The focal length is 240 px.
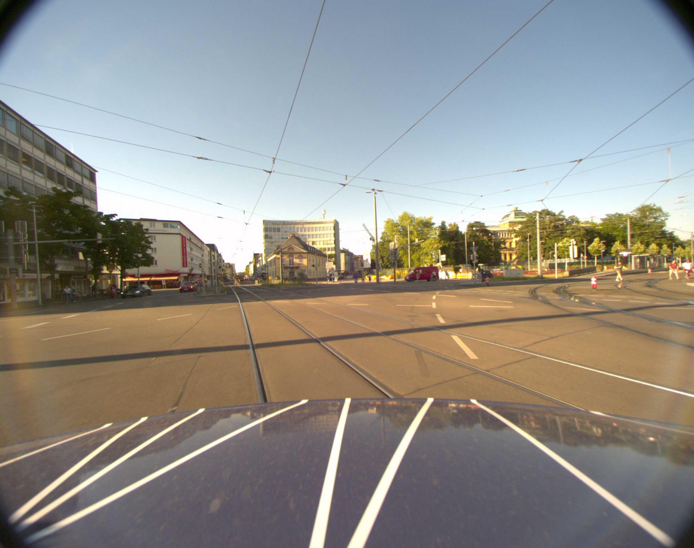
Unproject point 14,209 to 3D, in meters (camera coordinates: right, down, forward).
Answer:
(-30.06, -6.09, 21.92)

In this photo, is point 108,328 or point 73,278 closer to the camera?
point 108,328

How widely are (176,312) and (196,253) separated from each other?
77.2 meters

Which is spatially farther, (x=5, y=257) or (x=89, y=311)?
(x=5, y=257)

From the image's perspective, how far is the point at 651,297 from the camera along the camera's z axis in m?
11.6

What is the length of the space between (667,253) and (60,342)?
98.2 meters

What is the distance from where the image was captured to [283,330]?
761 centimetres

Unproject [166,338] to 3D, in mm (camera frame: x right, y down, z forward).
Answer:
(-5127, 1752, 6869)

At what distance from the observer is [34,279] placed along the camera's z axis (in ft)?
80.6

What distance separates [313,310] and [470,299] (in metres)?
8.62

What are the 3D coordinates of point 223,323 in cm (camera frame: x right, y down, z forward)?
(-463, 173, 905)

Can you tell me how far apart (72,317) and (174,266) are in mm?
52788

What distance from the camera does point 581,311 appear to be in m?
8.89

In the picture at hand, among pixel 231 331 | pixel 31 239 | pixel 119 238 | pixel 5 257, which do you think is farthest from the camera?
pixel 119 238

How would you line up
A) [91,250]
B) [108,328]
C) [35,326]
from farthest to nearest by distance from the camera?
1. [91,250]
2. [35,326]
3. [108,328]

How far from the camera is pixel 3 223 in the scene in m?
18.9

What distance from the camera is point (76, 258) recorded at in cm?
3345

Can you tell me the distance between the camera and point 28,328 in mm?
9167

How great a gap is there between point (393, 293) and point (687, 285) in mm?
19151

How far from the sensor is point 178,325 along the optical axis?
8.89m

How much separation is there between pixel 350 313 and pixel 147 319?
8.71m

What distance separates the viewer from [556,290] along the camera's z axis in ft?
53.9
